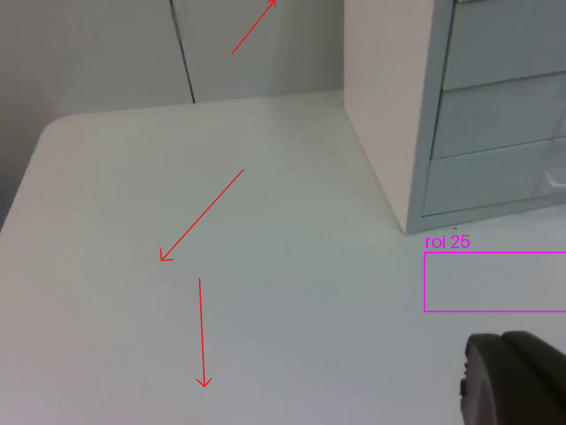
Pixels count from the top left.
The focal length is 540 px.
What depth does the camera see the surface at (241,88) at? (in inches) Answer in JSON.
{"answer_in": 31.2}

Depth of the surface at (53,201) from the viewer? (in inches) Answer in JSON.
{"answer_in": 26.0}

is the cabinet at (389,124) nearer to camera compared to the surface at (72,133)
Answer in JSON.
{"answer": true}

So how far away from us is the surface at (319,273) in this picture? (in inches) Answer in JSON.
{"answer_in": 21.7}

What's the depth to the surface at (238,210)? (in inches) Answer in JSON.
{"answer_in": 24.8}

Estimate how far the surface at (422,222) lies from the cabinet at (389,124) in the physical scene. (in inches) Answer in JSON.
{"answer_in": 4.3}

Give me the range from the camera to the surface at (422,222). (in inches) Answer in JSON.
{"answer_in": 22.7}

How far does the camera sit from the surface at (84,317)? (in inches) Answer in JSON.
{"answer_in": 20.8}

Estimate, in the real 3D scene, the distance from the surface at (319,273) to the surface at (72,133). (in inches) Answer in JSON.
{"answer_in": 17.1}

